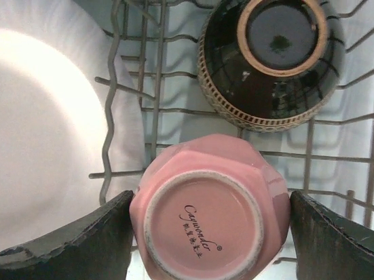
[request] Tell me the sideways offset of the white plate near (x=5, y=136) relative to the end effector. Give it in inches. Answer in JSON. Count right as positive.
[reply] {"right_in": -4.4}
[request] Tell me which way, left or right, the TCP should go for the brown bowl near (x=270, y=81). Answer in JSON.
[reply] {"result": "right"}
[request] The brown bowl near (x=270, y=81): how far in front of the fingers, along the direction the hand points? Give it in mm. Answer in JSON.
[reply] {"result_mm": 72}
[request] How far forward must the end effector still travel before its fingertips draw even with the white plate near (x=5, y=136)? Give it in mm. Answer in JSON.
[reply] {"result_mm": 30}
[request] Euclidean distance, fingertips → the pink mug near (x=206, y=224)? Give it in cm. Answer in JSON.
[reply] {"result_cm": 3.6}
